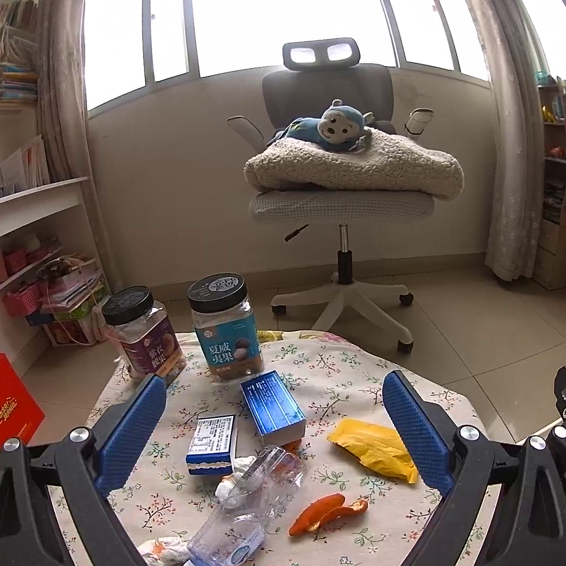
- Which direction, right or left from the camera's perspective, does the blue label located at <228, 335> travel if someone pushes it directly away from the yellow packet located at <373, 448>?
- left
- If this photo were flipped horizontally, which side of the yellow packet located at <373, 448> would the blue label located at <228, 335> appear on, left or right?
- right
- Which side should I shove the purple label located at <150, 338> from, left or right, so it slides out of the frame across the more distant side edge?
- left
